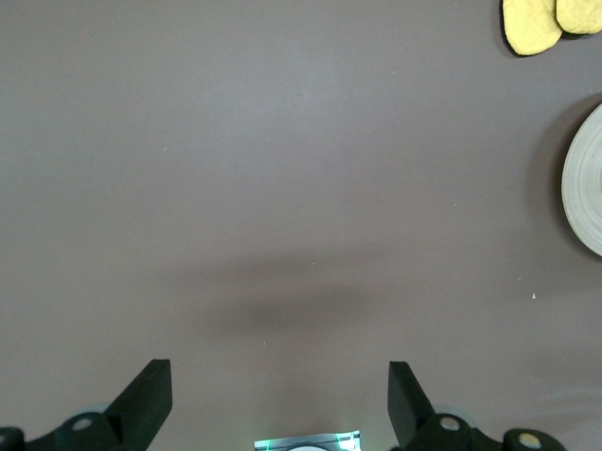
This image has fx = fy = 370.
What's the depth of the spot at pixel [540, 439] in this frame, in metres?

About 0.092 metres from the camera.

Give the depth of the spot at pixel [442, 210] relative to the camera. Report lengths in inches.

24.0 inches.

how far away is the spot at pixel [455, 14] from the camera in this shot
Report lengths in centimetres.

It's roughly 55.6 centimetres from the lens.

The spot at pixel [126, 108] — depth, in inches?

That's 21.9 inches.

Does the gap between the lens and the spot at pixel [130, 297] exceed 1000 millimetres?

no

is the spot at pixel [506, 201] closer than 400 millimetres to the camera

no

